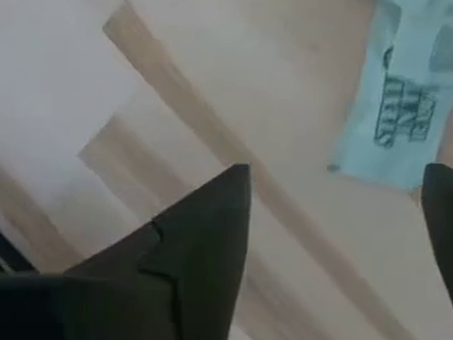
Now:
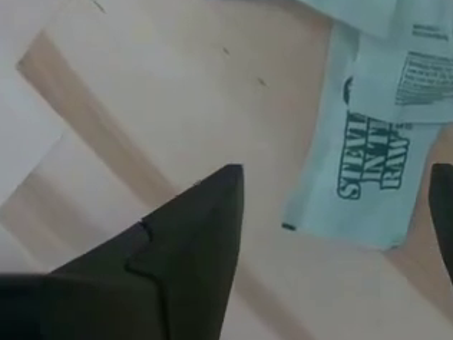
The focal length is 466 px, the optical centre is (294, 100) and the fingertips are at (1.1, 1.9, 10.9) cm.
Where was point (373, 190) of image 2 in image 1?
[403, 141]
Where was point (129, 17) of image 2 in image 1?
out of view
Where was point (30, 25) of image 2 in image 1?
out of view
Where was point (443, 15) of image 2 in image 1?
out of view
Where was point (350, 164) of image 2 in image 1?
[386, 118]
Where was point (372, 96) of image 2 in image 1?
[409, 63]
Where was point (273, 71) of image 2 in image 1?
[324, 39]
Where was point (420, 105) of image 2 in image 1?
[448, 72]
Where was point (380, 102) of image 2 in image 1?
[416, 68]
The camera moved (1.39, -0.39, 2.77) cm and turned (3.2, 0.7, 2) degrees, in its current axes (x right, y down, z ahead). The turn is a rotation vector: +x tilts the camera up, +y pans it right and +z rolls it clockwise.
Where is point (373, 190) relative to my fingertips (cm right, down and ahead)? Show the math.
Match in image 1: (403, 141)
Lens distortion: small
With the camera's turn undone = (403, 141) rotated by (-3.2, -0.7, -2) degrees = (399, 163)
Disparity in y = 163 - 190 = -27 px
Pixels from centre = 163 - 100 = 63 px
Depth = (focal length * move down - pixels from centre * move ahead) / disparity = (466 * (-0.39) - 63 * 2.77) / (-27) = (-181.74 - 174.51) / (-27) = -356.25 / (-27) = 13.2 cm
Right of the camera = (x - centre x) * depth / focal length = (373 - 294) * 13.2 / 466 = 2.2 cm
Down from the camera = (y - centre y) * depth / focal length = (190 - 100) * 13.2 / 466 = 2.5 cm
From the fingertips = (right, down, depth) - fingertips = (2.2, 2.5, 13.2) - (1.1, 1.9, 10.9) = (1.1, 0.6, 2.3) cm
Between the fingers? no
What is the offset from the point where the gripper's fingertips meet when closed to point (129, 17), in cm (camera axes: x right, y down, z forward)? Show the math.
Match in image 1: out of view, so can't triangulate
Depth ≈ 14.0 cm
Right of the camera = (x - centre x) * depth / focal length = (129 - 294) * 14.0 / 466 = -5.0 cm
Down from the camera = (y - centre y) * depth / focal length = (17 - 100) * 14.0 / 466 = -2.5 cm
From the fingertips = (right, down, depth) - fingertips = (-5.0, -2.5, 14.0) - (1.1, 1.9, 10.9) = (-6.1, -4.4, 3.1) cm
Between the fingers? no
